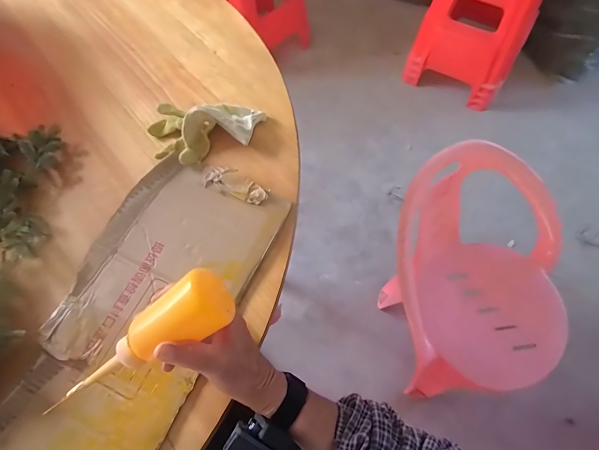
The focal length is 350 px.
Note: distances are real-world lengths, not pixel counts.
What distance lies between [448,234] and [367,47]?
3.545 feet

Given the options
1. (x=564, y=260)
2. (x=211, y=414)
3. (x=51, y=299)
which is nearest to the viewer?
(x=211, y=414)

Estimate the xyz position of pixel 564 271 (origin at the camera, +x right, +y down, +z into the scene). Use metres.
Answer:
(0.828, 0.145, 1.105)

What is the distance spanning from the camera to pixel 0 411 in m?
0.364

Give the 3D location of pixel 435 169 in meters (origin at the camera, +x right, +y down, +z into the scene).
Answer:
(0.266, -0.109, 0.694)

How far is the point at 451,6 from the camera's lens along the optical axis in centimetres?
120.8

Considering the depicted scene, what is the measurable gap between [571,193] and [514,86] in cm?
51.2

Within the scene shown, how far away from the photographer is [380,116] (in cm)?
143.4

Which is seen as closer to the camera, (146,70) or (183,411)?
(183,411)

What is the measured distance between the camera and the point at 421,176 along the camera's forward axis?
2.256 ft

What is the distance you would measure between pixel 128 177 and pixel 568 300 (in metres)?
1.258

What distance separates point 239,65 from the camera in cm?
57.1

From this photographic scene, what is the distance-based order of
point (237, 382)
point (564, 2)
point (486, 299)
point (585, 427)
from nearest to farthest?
point (237, 382)
point (486, 299)
point (585, 427)
point (564, 2)

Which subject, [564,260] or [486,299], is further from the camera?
[564,260]

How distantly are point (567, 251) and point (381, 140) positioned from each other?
720 millimetres

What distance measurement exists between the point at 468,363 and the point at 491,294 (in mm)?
173

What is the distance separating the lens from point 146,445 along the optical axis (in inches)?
13.54

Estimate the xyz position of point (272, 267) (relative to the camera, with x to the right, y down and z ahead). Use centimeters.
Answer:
(-3.3, 5.1, 42.5)

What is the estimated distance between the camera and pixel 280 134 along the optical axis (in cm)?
51.6

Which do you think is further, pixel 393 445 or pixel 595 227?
pixel 595 227

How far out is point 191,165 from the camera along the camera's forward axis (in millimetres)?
484

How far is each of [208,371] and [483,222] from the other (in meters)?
1.206

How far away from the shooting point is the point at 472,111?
138.1 cm
